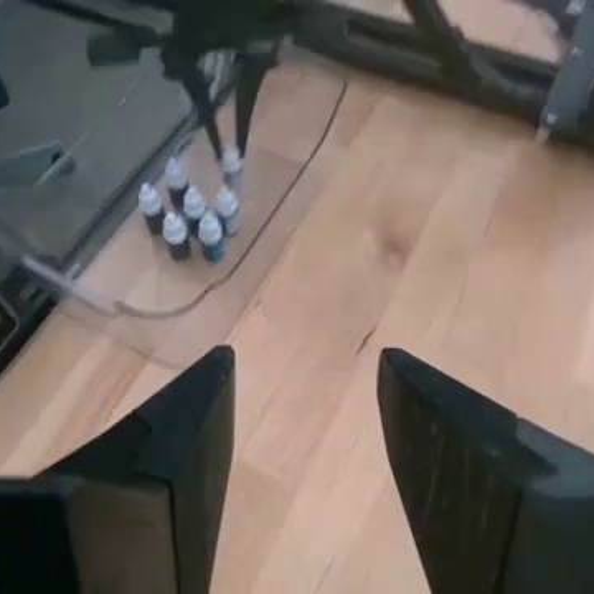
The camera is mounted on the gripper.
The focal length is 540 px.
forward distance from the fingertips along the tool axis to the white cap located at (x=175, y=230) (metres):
0.32
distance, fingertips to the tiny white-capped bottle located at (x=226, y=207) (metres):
0.34
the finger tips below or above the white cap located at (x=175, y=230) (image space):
below
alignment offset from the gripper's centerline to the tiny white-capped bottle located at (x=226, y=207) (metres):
left by 0.03; down by 0.03
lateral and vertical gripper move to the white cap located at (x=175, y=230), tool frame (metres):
left by 0.07; down by 0.05
